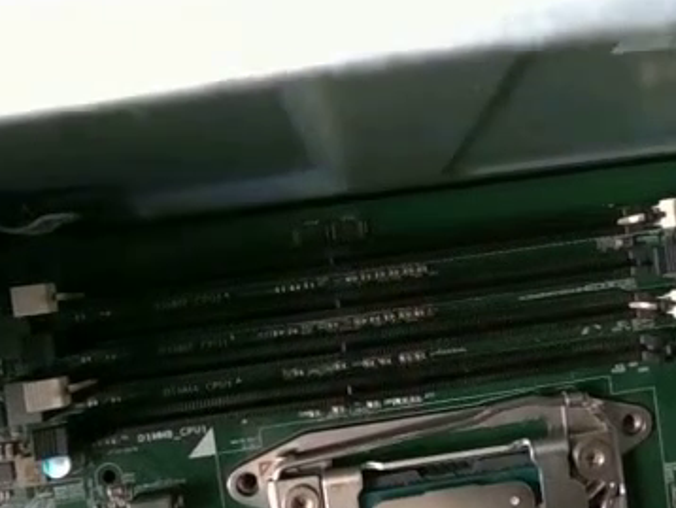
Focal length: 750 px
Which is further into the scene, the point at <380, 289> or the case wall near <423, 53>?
The point at <380, 289>.
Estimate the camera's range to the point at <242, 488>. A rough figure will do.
18 cm.
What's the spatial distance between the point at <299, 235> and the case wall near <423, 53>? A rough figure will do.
15 cm.
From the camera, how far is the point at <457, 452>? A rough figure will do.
17 cm.
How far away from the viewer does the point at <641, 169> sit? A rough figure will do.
18 cm.
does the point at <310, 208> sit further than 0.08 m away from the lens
Yes.
